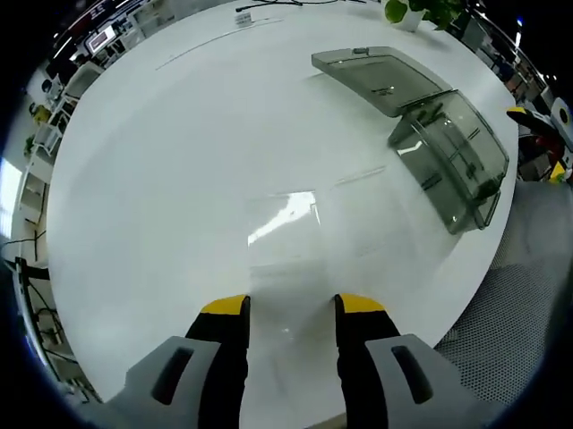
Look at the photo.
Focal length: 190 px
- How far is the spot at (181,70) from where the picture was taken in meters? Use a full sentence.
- The distance from the camera to the spot at (181,70) is 0.203 metres.
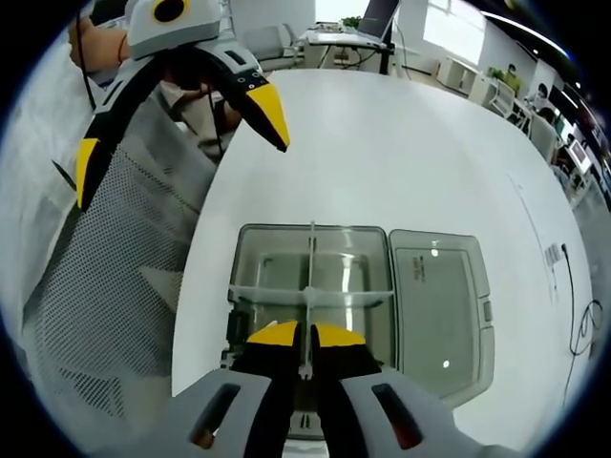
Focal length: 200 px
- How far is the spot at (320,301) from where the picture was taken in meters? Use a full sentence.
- The distance from the camera to the spot at (320,301) is 0.153 metres.
